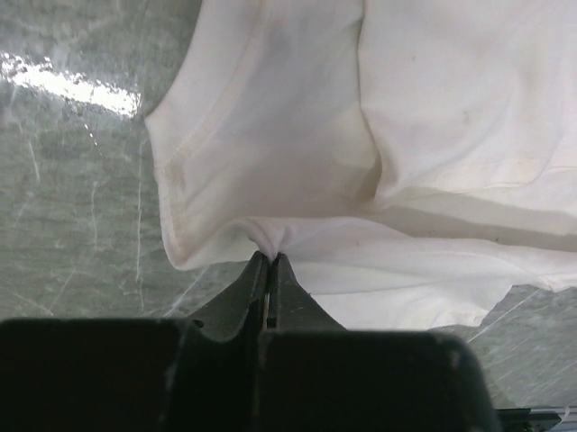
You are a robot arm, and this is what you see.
Operator: Relative to the camera, is point (320, 184) nearer than point (213, 292)? Answer yes or no.
Robot: Yes
Operator: I want to know how far point (133, 155) is from the camera. (in cm)
Robot: 17.5
Operator: How far from the camera would you say point (135, 350) is, in cm?
Robot: 3.2
Operator: Estimate the true distance between point (320, 184) and point (135, 350). (in cm)
Robot: 17.9
Operator: Point (540, 331) or point (167, 218), farther from camera?
Robot: point (540, 331)
Operator: Please verify whether the lens is less than 20 cm from point (300, 318). Answer yes or no.
Robot: Yes
Operator: How far is point (540, 331) from point (133, 155), in cm?
Robot: 44.3
